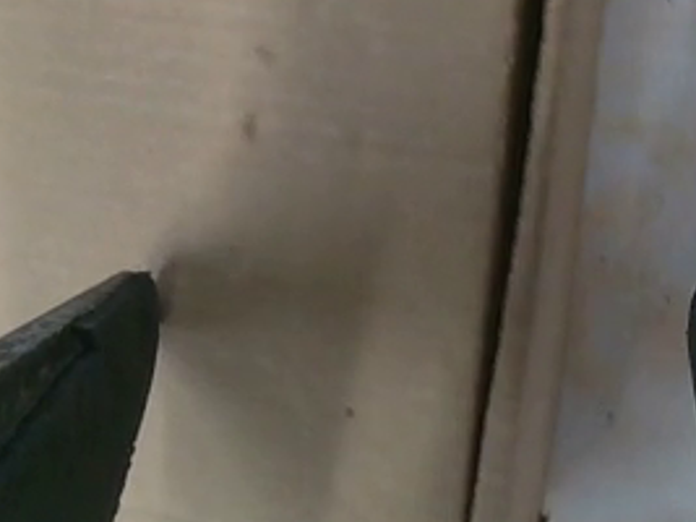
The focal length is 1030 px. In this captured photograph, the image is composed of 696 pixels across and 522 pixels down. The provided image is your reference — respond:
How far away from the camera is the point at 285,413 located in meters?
0.166

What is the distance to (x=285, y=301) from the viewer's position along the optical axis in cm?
16.1

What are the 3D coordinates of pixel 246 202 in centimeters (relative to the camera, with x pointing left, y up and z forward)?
(1.5, 0.9, 15.9)

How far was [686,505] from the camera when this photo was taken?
0.197m

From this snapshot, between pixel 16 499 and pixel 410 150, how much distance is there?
7.3 cm

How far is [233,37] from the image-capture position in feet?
0.506

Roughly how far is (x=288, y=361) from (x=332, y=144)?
3.5 centimetres

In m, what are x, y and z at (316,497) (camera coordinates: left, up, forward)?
(0.005, -0.038, 0.170)

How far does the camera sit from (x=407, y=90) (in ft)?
0.488

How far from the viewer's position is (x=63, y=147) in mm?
166

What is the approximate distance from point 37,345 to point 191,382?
0.053 m

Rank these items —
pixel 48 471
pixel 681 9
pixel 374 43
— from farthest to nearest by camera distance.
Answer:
1. pixel 681 9
2. pixel 374 43
3. pixel 48 471

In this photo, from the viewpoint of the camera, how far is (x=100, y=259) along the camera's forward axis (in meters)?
0.168

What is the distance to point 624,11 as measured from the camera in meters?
0.178

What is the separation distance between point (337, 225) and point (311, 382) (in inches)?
1.01

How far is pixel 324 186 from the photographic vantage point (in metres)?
0.155

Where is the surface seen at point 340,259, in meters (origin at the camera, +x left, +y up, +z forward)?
(0.001, 0.000, 0.157)

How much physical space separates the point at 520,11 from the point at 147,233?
0.068 meters

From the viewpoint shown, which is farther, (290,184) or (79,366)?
(290,184)

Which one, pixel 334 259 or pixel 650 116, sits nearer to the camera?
pixel 334 259

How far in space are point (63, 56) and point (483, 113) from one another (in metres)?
0.067

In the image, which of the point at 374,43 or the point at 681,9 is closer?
the point at 374,43

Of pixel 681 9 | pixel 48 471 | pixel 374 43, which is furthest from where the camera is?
pixel 681 9
